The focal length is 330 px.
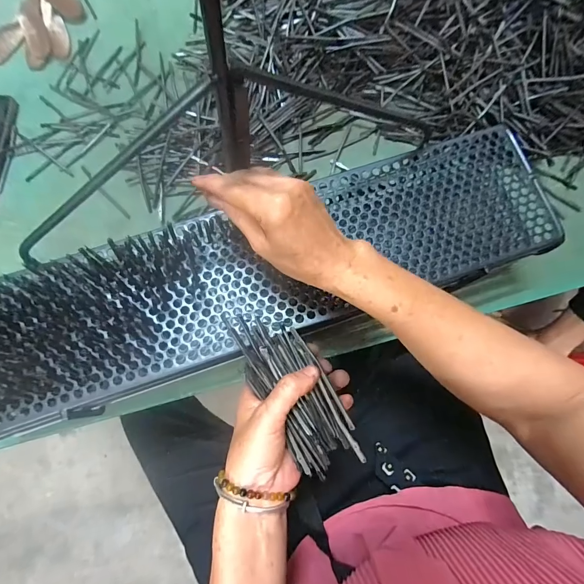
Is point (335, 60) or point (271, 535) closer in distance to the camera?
point (271, 535)

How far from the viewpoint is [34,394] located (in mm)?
274

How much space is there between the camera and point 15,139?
1.400 ft

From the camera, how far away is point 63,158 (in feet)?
1.398

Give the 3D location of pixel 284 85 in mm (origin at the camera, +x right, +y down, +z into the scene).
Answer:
(-7, -141, 239)

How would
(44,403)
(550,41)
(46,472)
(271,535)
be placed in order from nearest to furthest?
(271,535) → (44,403) → (550,41) → (46,472)

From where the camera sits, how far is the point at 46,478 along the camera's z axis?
33.63 inches

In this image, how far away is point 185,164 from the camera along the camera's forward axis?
0.432 m

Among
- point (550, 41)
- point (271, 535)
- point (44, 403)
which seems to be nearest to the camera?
point (271, 535)

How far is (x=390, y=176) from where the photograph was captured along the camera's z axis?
364 mm

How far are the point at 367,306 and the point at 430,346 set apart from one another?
0.062 m

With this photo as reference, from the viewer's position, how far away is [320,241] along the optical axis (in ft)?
0.856

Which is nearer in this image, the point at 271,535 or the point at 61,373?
the point at 271,535

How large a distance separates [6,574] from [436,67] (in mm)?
1451

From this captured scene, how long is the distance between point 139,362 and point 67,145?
1.091 ft

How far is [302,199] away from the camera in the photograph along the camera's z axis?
252mm

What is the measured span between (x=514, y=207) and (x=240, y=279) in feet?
0.973

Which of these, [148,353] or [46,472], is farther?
[46,472]

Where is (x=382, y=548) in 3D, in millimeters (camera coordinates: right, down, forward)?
(72, 206, 256)

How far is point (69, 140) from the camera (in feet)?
1.426

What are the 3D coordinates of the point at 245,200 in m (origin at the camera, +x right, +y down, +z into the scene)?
(-0.035, -0.066, 0.247)

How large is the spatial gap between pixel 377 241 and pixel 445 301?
0.097 meters

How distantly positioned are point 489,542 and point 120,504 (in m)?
0.948
